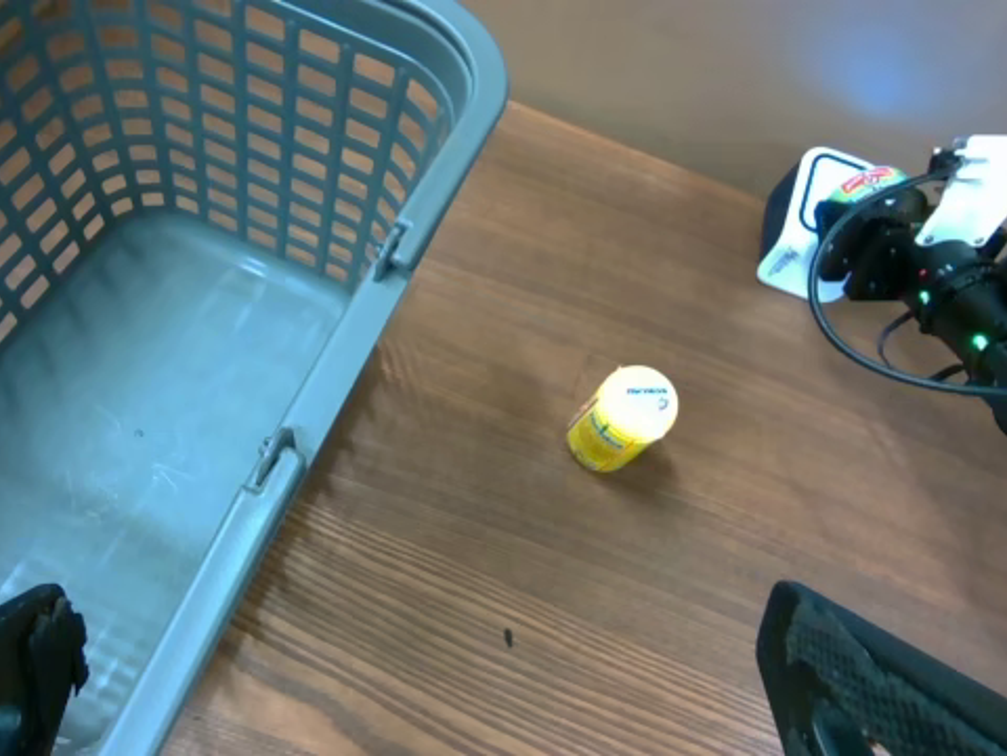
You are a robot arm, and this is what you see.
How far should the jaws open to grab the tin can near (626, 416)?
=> The breadth of the tin can near (626, 416) is about 5 cm.
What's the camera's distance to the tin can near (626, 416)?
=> The tin can near (626, 416) sits 49 cm from the camera.
